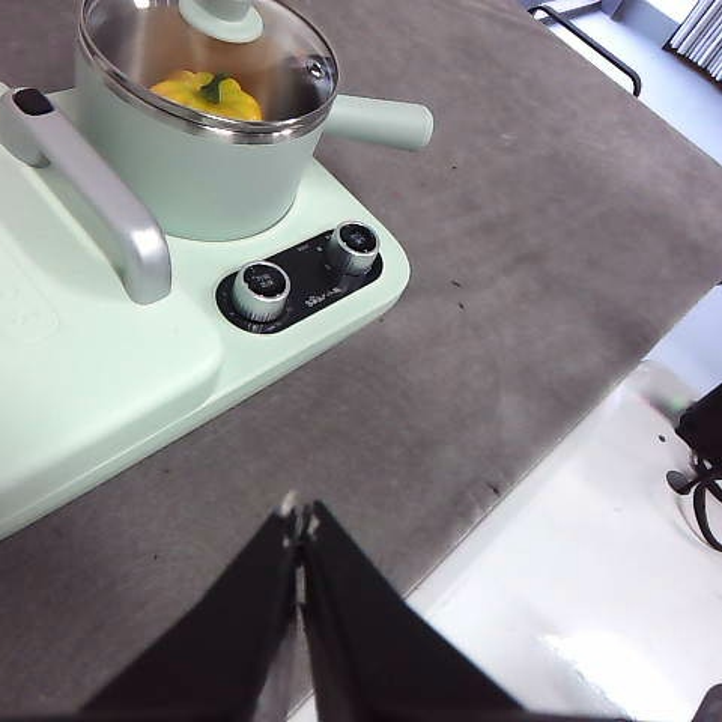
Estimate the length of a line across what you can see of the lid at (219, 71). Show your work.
True size ≈ 14.3 cm
Edges: (101, 71), (337, 71)
Size in the image = 337 - 101 = 236 px
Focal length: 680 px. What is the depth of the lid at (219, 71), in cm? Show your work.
Depth = focal length · true size / size in the image = 680 · 14.3 / 236 = 41.2 cm
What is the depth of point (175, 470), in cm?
40.0
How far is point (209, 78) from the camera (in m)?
0.42
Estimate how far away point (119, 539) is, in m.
0.37
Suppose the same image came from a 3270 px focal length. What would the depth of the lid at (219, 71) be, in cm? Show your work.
Depth = focal length · true size / size in the image = 3270 · 14.3 / 236 = 198.1 cm
